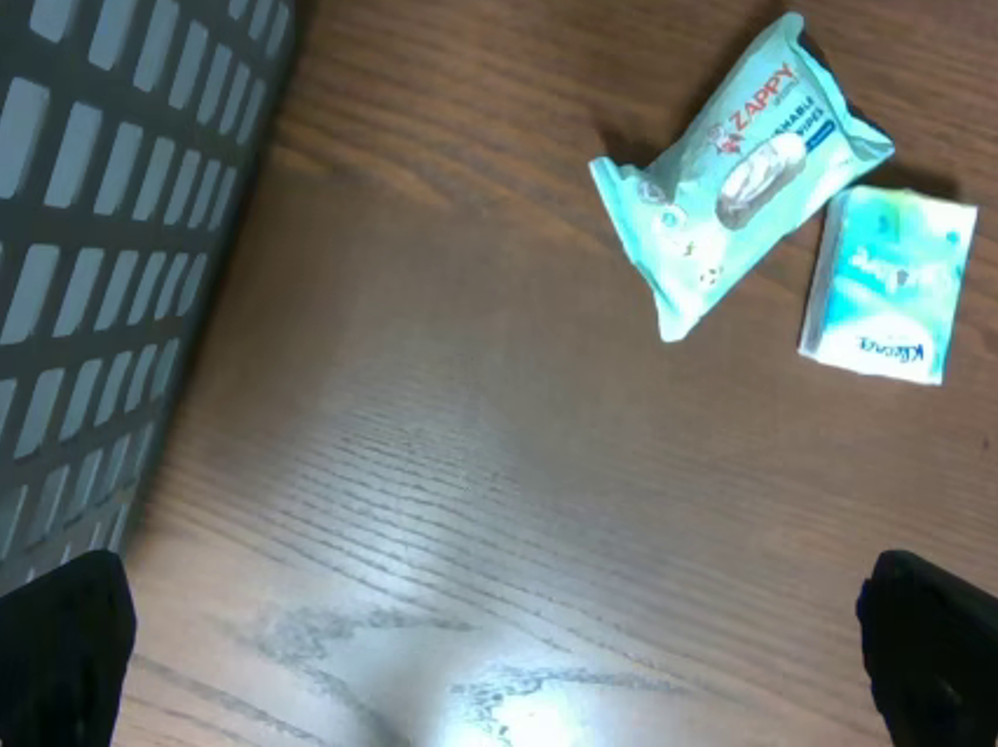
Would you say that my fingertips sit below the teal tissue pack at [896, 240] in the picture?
yes
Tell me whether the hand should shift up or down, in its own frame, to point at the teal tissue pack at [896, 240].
down
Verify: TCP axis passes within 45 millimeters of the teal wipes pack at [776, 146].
no
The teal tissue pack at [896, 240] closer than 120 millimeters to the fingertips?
no
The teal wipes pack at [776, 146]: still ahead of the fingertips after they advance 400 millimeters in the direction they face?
no
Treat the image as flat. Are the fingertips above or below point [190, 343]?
below
